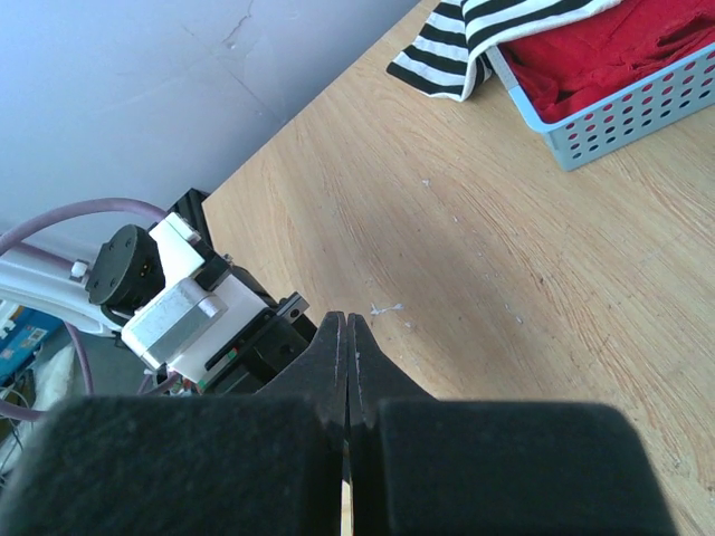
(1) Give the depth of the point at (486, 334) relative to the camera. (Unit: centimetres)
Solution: Approx. 40.8 centimetres
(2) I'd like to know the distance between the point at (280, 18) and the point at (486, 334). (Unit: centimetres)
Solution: Approx. 55.8 centimetres
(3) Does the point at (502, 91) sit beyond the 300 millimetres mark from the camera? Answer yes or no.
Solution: Yes
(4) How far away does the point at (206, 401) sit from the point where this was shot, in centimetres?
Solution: Approx. 3.4 centimetres
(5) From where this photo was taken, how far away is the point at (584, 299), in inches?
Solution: Approx. 14.7 inches
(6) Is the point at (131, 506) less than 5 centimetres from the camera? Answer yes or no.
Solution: Yes
